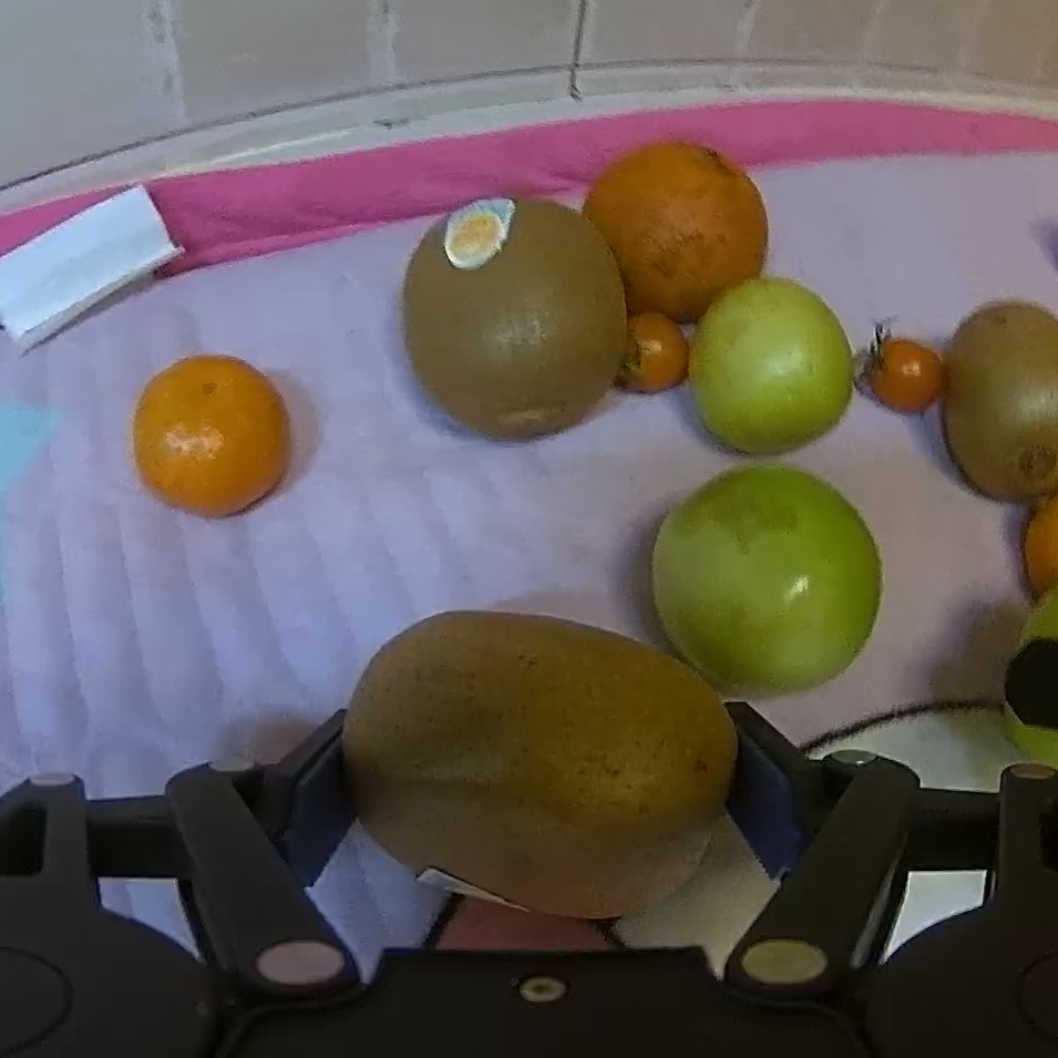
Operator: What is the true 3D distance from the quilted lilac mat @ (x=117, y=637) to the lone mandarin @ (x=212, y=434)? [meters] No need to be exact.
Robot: approx 0.05 meters
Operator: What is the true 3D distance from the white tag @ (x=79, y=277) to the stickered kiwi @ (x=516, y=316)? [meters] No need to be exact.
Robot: approx 0.14 meters
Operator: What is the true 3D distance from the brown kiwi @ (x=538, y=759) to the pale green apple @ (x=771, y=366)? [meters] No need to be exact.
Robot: approx 0.13 meters
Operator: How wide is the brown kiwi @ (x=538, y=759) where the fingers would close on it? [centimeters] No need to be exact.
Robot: I'd say 6 centimeters.
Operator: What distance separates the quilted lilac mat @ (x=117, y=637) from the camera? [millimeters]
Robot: Roughly 167 millimeters.
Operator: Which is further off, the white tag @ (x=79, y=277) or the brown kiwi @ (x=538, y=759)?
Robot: That's the white tag.
